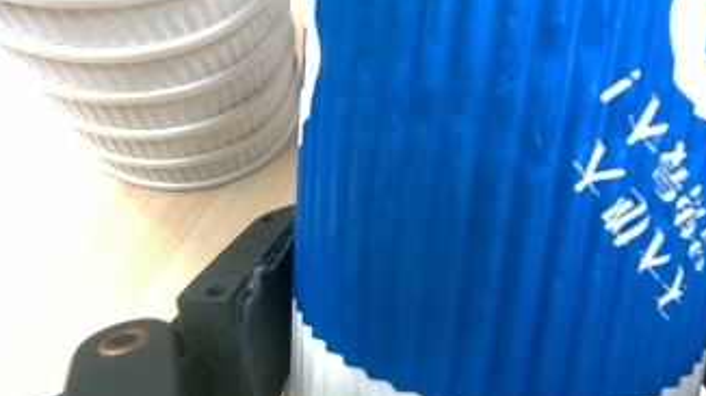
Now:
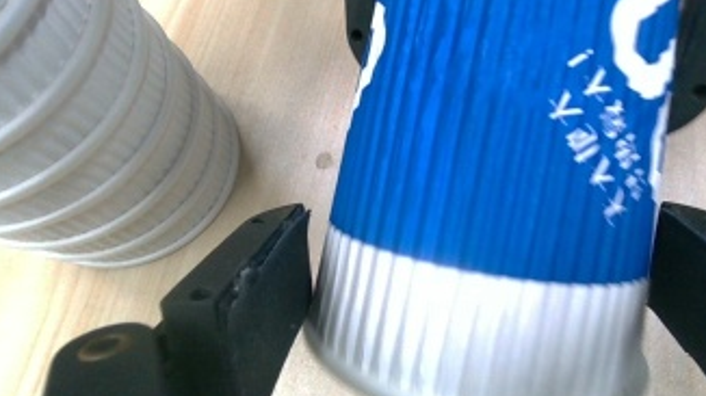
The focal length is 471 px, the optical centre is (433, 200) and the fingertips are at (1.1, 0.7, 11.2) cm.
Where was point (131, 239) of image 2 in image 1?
[179, 155]
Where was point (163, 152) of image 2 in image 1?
[254, 77]
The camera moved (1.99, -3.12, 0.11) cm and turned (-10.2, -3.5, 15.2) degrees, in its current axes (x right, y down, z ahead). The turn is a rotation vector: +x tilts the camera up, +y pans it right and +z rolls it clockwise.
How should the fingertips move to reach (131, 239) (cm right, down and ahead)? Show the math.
Same point in image 1: (179, 155)
Lens distortion: small
Without the rotation = (179, 155) rotated by (10.2, 3.5, -15.2) degrees = (196, 137)
Disparity in y = 137 - 239 = -102 px
Pixels from centre = 137 - 200 = -63 px
Depth = (focal length × move down - pixels from centre × move ahead) / disparity = (471 × (-3.12) - (-63) × 0.11) / (-102) = (-1469.52 - (-6.93)) / (-102) = -1462.59 / (-102) = 14.3 cm
Right of the camera = (x - centre x) × depth / focal length = (131 - 433) × 14.3 / 471 = -9.2 cm
Down from the camera = (y - centre y) × depth / focal length = (239 - 200) × 14.3 / 471 = 1.2 cm
From the fingertips = (right, down, depth) - fingertips = (-9.2, 1.2, 14.3) - (1.1, 0.7, 11.2) = (-10.3, 0.5, 3.1) cm
Between the fingers? no
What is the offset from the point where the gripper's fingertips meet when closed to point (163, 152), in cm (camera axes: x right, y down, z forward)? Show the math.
Same point in image 1: (254, 77)
Lens distortion: small
Without the rotation = (254, 77) rotated by (10.2, 3.5, -15.2) degrees = (239, 38)
Disparity in y = 38 - 152 = -114 px
Pixels from centre = 38 - 200 = -162 px
Depth = (focal length × move down - pixels from centre × move ahead) / disparity = (471 × (-3.12) - (-162) × 0.11) / (-114) = (-1469.52 - (-17.82)) / (-114) = -1451.7 / (-114) = 12.7 cm
Right of the camera = (x - centre x) × depth / focal length = (163 - 433) × 12.7 / 471 = -7.3 cm
Down from the camera = (y - centre y) × depth / focal length = (152 - 200) × 12.7 / 471 = -1.3 cm
From the fingertips = (right, down, depth) - fingertips = (-7.3, -1.3, 12.7) - (1.1, 0.7, 11.2) = (-8.4, -2.0, 1.5) cm
Between the fingers? no
